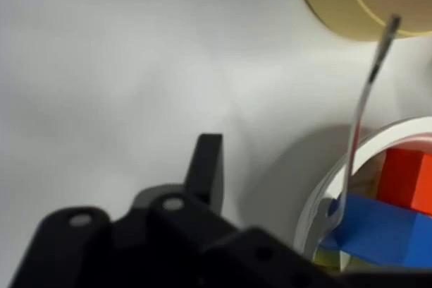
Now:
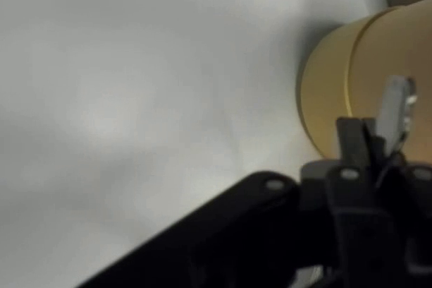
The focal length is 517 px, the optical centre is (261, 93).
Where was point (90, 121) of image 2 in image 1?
[91, 22]
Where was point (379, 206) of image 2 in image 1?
on the gripper
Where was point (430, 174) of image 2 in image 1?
on the gripper
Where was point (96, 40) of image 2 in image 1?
out of view
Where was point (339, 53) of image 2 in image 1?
out of view
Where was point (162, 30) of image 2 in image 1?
out of view
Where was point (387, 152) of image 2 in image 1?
on the gripper
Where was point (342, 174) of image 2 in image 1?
on the gripper
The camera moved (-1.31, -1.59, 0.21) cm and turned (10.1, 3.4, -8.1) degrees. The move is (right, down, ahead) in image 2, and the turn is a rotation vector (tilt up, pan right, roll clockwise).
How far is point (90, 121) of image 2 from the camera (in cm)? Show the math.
In image 1: (91, 22)
Lens distortion: small
Without the rotation = (91, 22) rotated by (-10.1, -3.4, 8.1) degrees = (64, 87)
Parallax in y = 87 - 121 = -34 px
Pixels from centre = 87 - 93 = -6 px
Depth = (focal length * move down - pixels from centre * move ahead) / parallax = (517 * (-1.59) - (-6) * 0.21) / (-34) = (-822.03 - (-1.26)) / (-34) = -820.77 / (-34) = 24.1 cm
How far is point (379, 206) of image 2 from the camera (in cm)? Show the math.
In image 1: it moves with the camera, so can't triangulate
Estimated depth: about 10.9 cm
